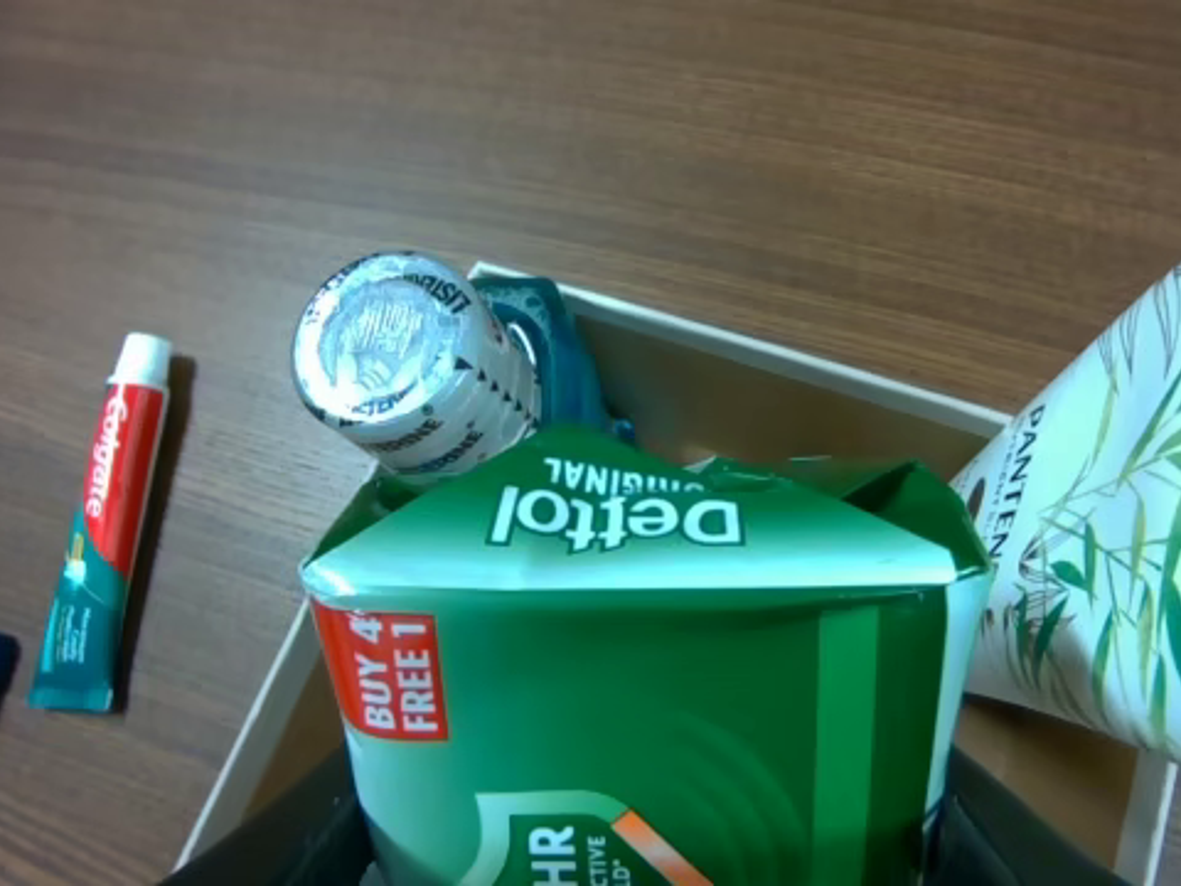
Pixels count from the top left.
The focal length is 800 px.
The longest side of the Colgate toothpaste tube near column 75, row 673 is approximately 14.4 cm.
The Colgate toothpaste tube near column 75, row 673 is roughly 2.3 cm across.
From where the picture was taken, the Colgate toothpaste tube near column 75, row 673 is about 28.7 cm away.
